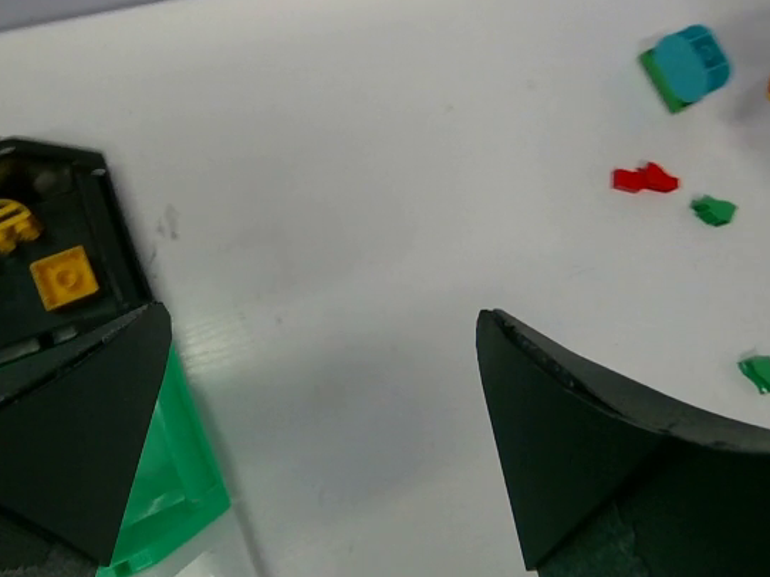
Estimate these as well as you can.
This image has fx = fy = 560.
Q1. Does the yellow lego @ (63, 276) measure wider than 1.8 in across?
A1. No

